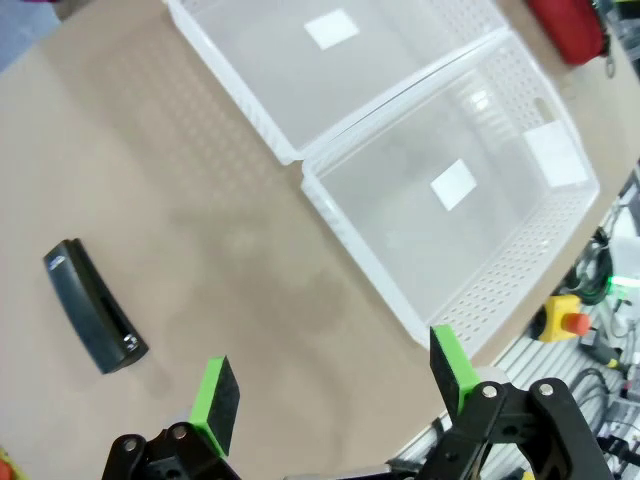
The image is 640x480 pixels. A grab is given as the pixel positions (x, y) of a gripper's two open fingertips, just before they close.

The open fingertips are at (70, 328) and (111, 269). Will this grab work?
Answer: Yes

